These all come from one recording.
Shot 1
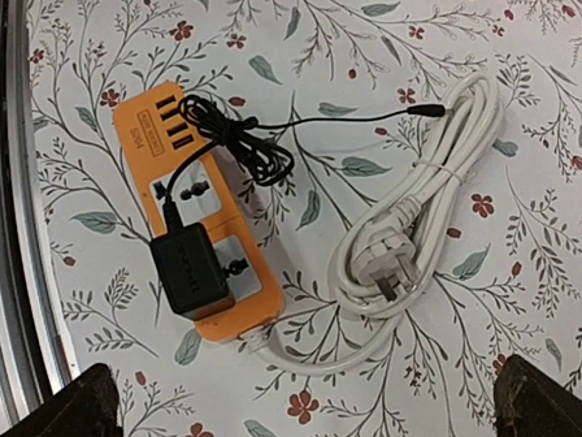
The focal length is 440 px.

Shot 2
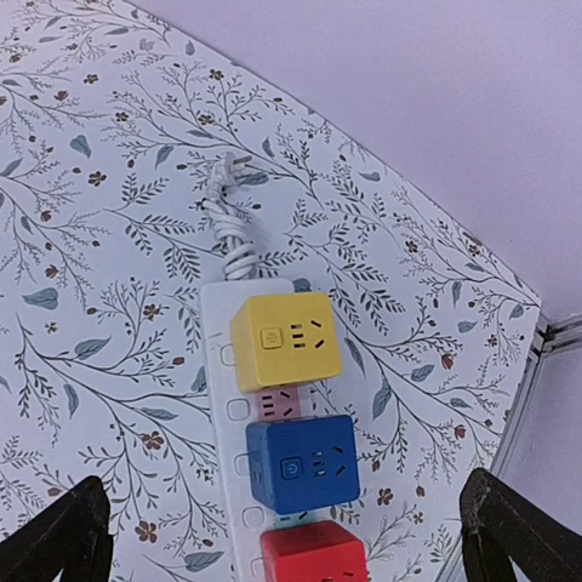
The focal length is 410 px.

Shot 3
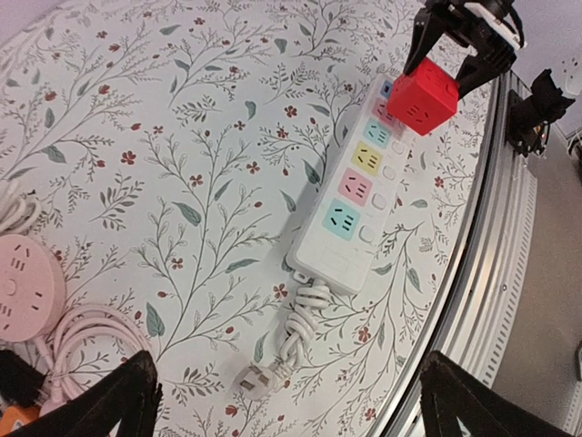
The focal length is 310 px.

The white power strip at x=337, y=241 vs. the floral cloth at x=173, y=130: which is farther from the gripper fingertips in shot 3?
the floral cloth

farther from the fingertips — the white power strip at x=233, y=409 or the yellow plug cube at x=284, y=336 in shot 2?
the white power strip

